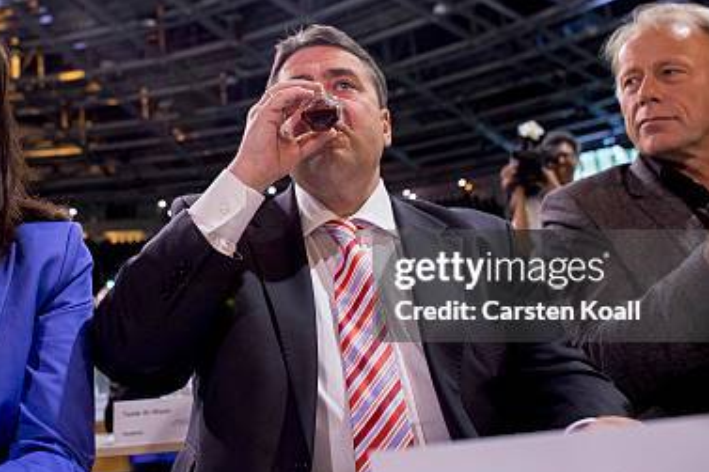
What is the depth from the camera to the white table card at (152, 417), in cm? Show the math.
Opposite edges: (112, 422), (191, 415)
Physical size across the view ≈ 26.0 cm
Size in pixels = √((191 − 112)² + (422 − 415)²) = 79 px
Focal length ≈ 700 px
Distance = focal length × physical size / size in pixels = 700 × 26.0 / 79 = 230.4 cm
